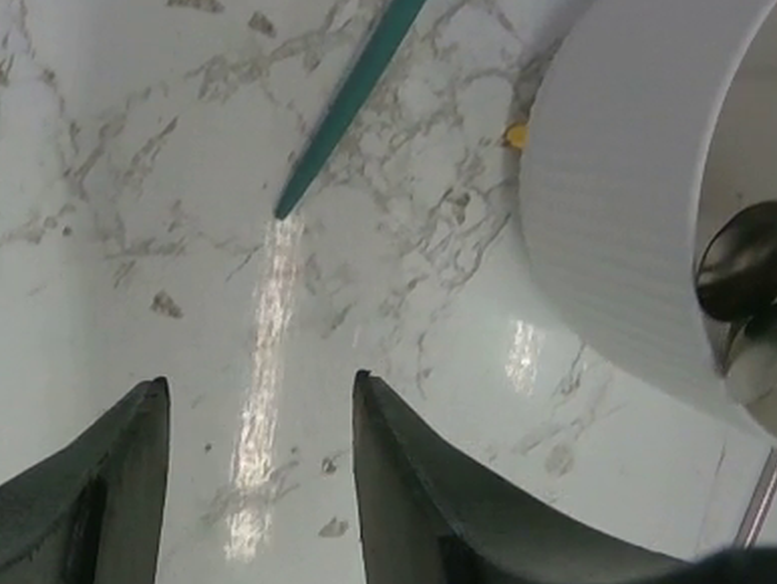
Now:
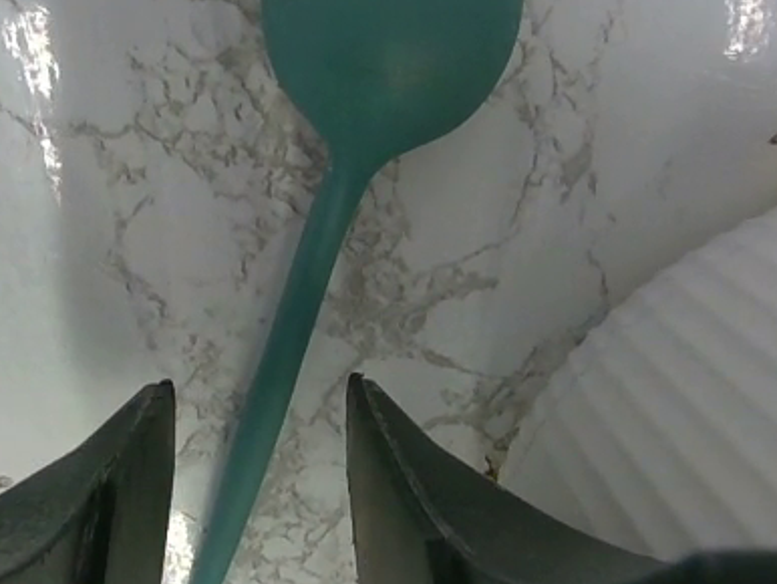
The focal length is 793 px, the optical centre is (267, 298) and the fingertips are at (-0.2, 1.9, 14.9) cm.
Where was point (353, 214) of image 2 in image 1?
out of view
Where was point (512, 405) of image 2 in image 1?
[536, 78]
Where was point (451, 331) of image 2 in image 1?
[517, 4]
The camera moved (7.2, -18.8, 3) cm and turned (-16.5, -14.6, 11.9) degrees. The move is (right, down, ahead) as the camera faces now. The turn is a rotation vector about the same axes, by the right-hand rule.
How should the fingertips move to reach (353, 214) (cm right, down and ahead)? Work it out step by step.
Same point in image 1: out of view, so can't triangulate
Depth ~ 13.9 cm
Right of the camera = (x - centre x) * depth / focal length = (353 - 267) * 13.9 / 793 = 1.5 cm
Down from the camera = (y - centre y) * depth / focal length = (214 - 298) * 13.9 / 793 = -1.5 cm
Offset = (right, down, depth) - fingertips = (1.5, -1.5, 13.9) - (-0.2, 1.9, 14.9) = (1.7, -3.4, -1.0) cm
Between the fingers? no
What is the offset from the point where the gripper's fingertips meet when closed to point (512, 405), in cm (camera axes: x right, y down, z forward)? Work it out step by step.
Same point in image 1: (536, 78)
Lens distortion: small
With the camera's turn undone = (536, 78) rotated by (16.5, 14.6, -11.9) degrees = (758, -347)
Shift in y = -347 - 405 = -752 px
Pixels from centre = -347 - 298 = -645 px
Depth = (focal length * move down - pixels from centre * move ahead) / shift = (793 * (-18.8) - (-645) * 3) / (-752) = (-14908.4 - (-1935)) / (-752) = -12973.4 / (-752) = 17.3 cm
Right of the camera = (x - centre x) * depth / focal length = (512 - 267) * 17.3 / 793 = 5.3 cm
Down from the camera = (y - centre y) * depth / focal length = (405 - 298) * 17.3 / 793 = 2.3 cm
Offset = (right, down, depth) - fingertips = (5.3, 2.3, 17.3) - (-0.2, 1.9, 14.9) = (5.5, 0.4, 2.4) cm
Between the fingers? no
